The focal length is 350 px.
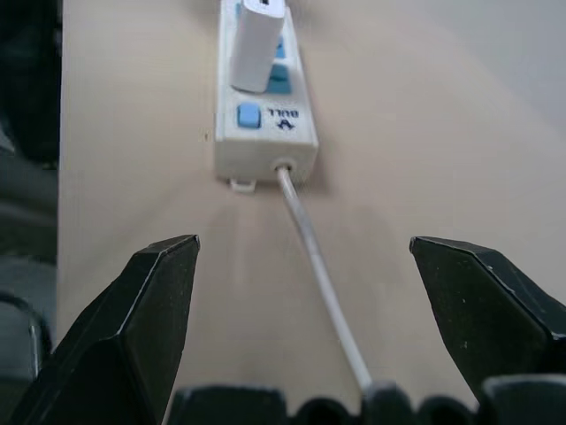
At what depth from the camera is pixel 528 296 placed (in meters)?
0.06

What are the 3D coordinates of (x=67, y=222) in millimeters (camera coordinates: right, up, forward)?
(-117, -6, 192)

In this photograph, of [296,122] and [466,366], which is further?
[296,122]

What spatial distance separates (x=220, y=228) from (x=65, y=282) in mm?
83

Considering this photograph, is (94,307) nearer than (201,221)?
Yes

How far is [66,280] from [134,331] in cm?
14.0

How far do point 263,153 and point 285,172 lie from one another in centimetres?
1.8

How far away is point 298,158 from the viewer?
0.20 m

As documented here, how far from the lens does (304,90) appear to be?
223 mm

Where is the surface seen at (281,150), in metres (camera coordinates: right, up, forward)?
(0.002, 0.035, 0.198)

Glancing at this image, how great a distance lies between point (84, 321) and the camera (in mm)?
61

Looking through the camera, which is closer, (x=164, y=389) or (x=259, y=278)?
(x=164, y=389)

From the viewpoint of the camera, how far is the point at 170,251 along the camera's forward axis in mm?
80

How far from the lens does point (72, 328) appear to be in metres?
0.06

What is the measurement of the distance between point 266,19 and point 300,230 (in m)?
0.11

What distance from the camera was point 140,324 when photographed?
0.205 feet

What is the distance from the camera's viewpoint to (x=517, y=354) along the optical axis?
0.207 feet

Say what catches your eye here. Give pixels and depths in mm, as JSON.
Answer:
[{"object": "charger", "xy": [259, 40], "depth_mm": 186}]
